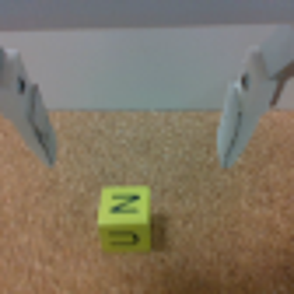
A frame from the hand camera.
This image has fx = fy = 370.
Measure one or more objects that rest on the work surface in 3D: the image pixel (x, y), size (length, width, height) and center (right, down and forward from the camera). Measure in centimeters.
1. yellow letter cube: [124, 211], [3.6, 3.5, 3.5], [-1.5, 5.4, 27.0] cm

